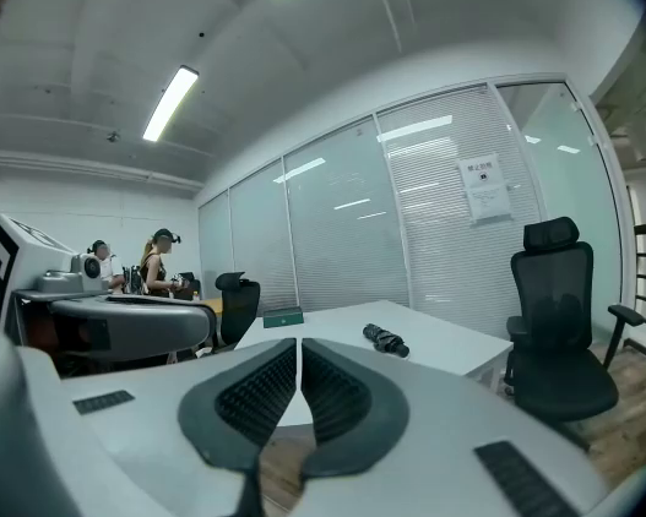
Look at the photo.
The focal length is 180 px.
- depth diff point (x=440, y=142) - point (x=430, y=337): 0.44 metres
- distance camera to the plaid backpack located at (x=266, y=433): not in view
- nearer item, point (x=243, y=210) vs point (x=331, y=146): point (x=331, y=146)
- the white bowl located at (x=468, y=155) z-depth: not in this picture
